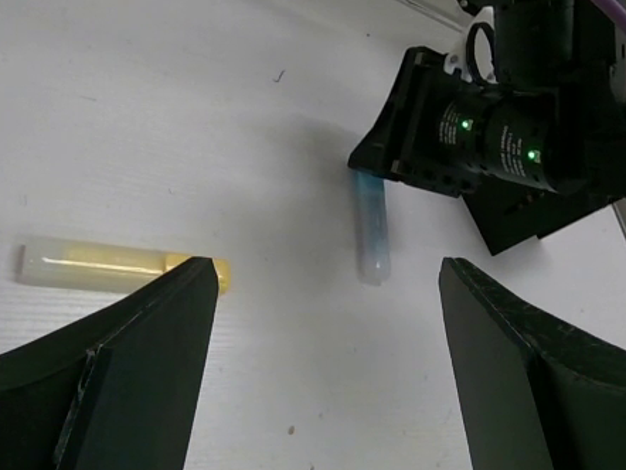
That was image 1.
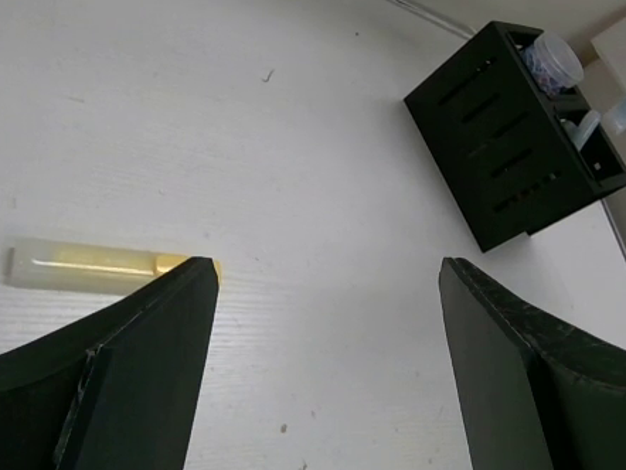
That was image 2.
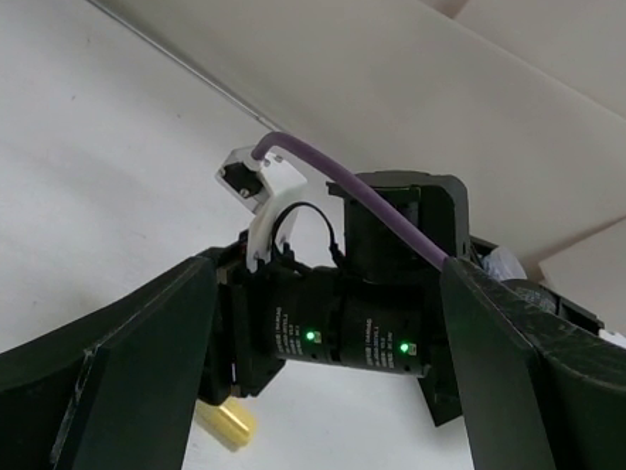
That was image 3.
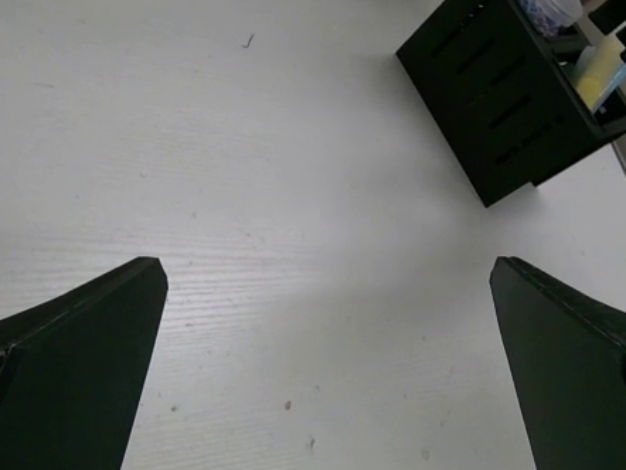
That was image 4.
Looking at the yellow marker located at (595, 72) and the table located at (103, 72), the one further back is the yellow marker.
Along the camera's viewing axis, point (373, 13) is 57.1 cm out.
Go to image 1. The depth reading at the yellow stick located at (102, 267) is 32.0 cm.
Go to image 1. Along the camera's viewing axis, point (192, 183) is 38.6 cm out.
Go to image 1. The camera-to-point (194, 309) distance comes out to 13.3 cm.
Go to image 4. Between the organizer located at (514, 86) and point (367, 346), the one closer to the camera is point (367, 346).
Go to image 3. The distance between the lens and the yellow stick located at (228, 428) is 42.3 cm.
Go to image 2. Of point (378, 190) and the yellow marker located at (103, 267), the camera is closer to the yellow marker located at (103, 267).
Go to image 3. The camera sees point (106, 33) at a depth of 59.2 cm.
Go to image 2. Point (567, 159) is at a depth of 46.5 cm.
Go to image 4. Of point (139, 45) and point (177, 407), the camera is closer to point (177, 407).
